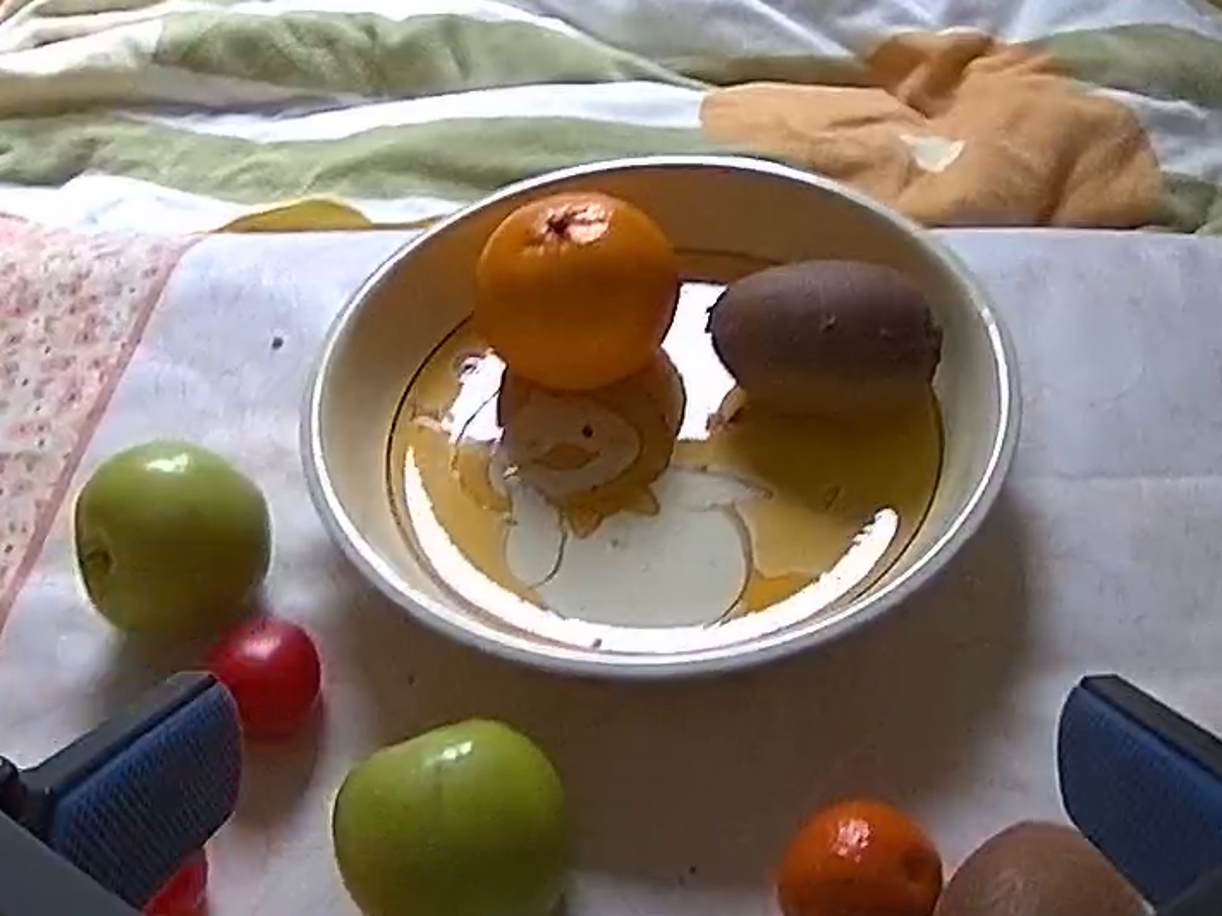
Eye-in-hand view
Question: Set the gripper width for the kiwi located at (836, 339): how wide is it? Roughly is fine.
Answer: Around 0.05 m, I'd say.

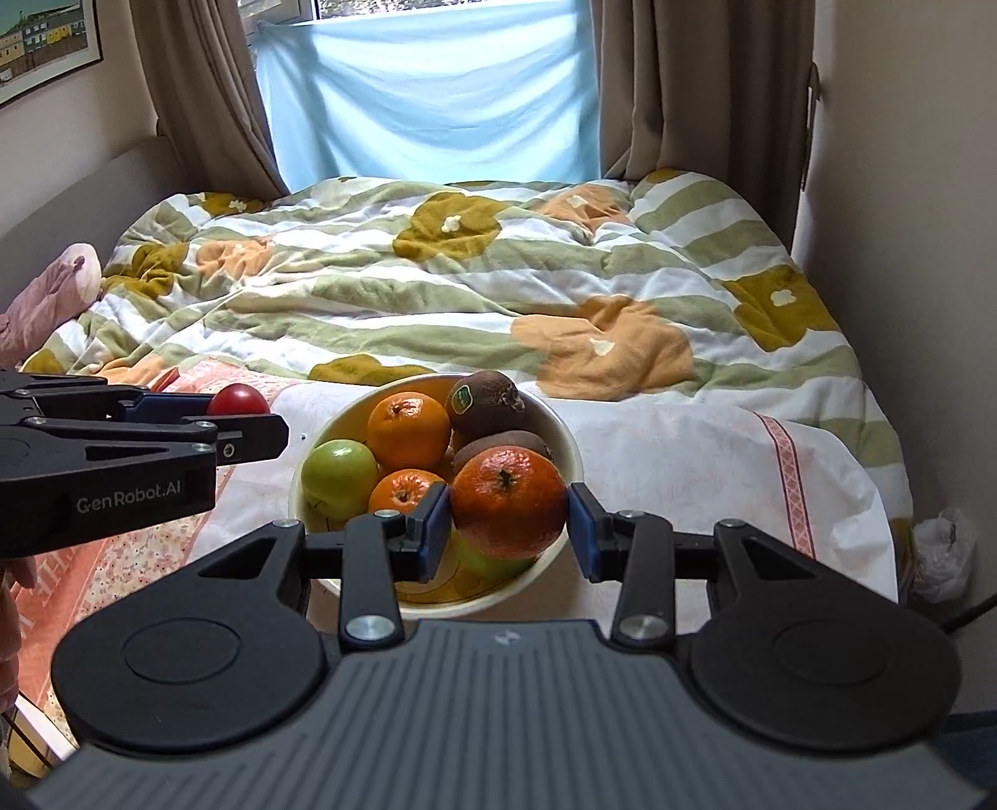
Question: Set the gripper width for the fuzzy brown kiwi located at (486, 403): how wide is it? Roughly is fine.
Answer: Around 0.05 m, I'd say.

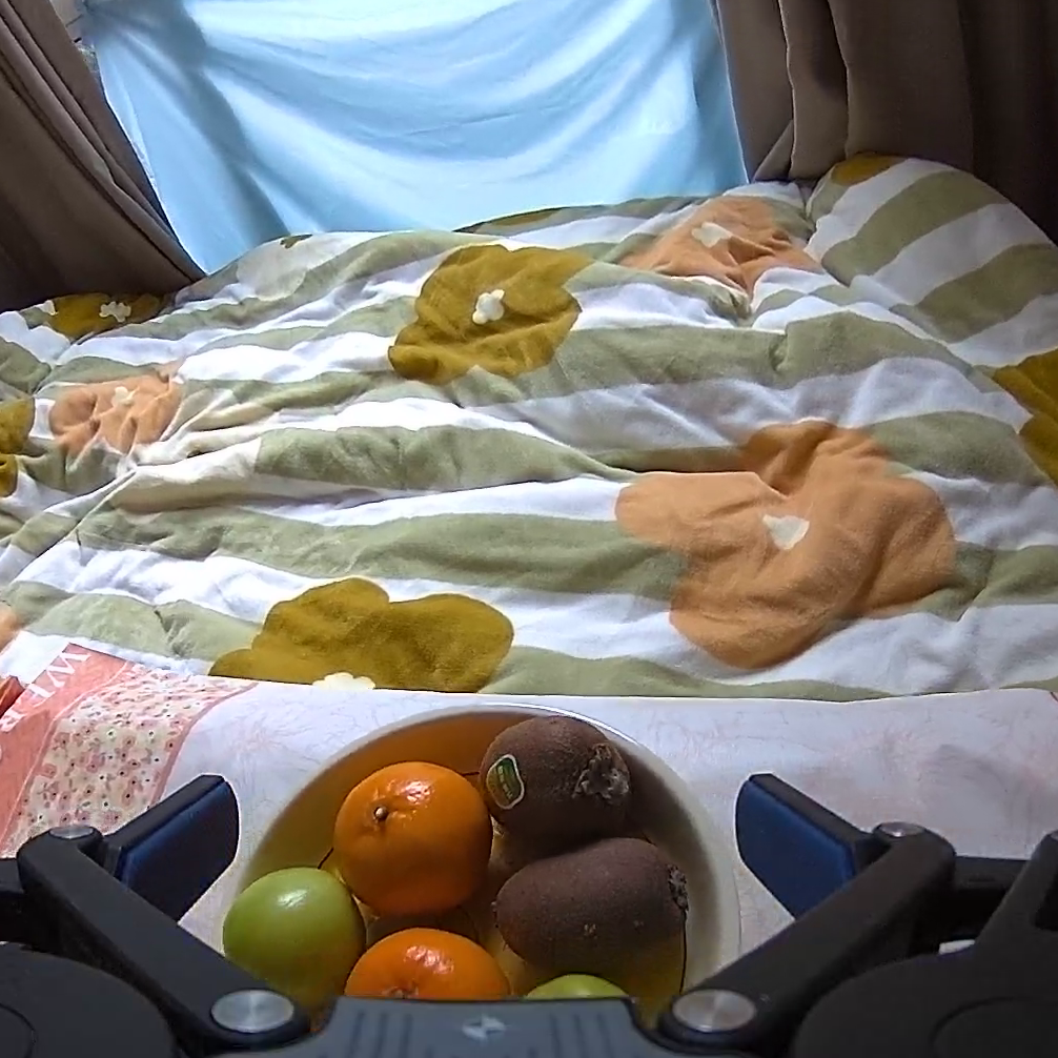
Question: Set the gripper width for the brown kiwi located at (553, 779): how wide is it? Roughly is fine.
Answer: Around 0.05 m, I'd say.

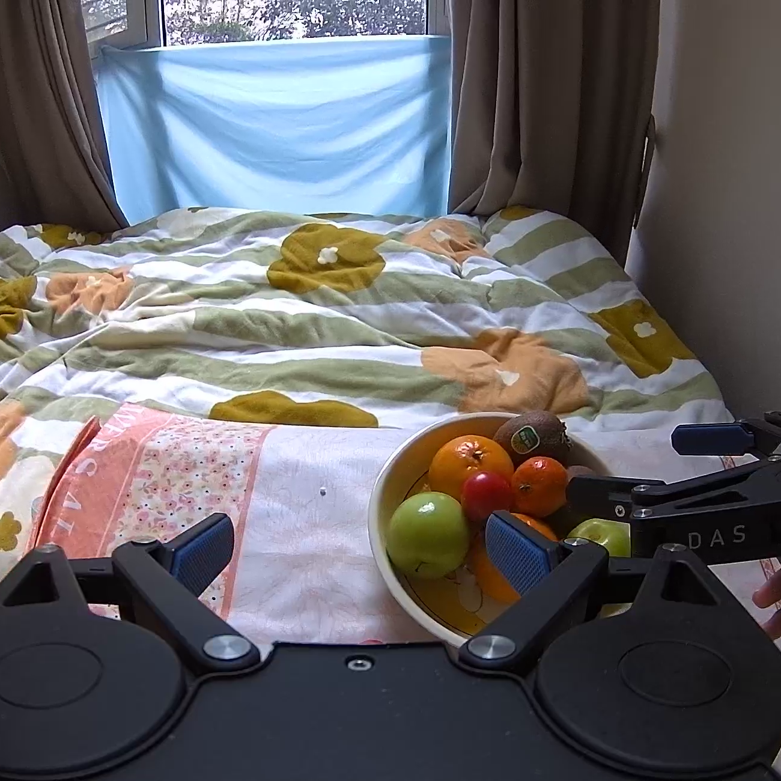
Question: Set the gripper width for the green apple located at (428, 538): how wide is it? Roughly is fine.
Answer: Around 0.05 m, I'd say.

